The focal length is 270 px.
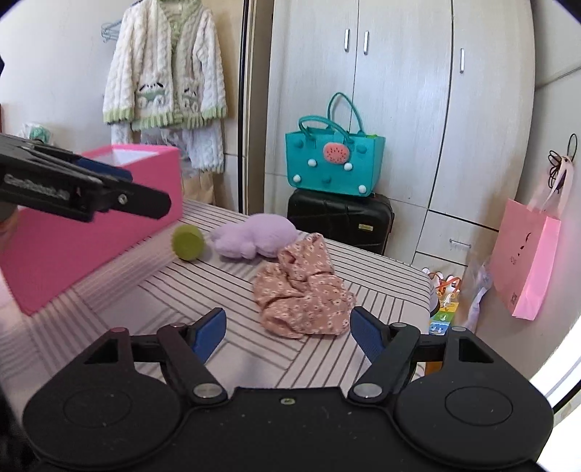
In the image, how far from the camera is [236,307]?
250 mm

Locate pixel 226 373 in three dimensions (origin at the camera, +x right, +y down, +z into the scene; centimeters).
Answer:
(-4.5, 9.2, 18.7)

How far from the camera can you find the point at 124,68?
2.356 ft

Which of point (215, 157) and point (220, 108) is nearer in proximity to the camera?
point (220, 108)

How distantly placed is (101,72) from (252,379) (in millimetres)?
1778

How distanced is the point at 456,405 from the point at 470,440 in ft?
0.04

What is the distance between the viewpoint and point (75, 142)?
3.650ft

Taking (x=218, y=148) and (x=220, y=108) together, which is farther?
(x=218, y=148)

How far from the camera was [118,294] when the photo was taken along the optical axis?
244mm

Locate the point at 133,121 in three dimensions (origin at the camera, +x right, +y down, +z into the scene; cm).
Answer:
(-62.7, -53.5, 88.5)

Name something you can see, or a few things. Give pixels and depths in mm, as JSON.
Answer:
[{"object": "lilac plush toy", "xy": [254, 236], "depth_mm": 307}, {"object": "black suitcase", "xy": [340, 222], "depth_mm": 882}, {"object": "teal felt bag", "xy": [334, 163], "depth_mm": 836}, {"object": "cream knitted cardigan", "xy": [167, 69], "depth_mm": 853}, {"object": "crumpled pink floral cloth", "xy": [303, 291], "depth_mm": 245}, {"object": "olive-green soft cylinder", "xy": [188, 242], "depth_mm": 296}]

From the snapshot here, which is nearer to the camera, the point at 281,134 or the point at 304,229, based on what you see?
the point at 304,229

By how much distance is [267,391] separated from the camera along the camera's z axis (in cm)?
5.8

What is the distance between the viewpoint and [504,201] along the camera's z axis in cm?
77.9

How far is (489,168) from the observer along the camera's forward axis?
29.92 inches

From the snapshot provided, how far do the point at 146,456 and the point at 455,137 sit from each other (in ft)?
3.52

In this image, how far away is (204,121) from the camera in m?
1.14

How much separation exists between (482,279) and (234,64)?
1.44 m
